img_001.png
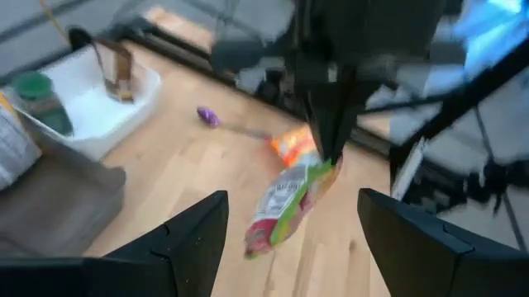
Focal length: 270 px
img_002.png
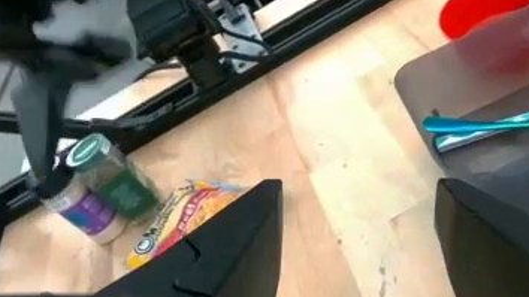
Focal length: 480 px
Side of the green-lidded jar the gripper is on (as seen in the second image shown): right
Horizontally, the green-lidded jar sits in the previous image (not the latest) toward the left.
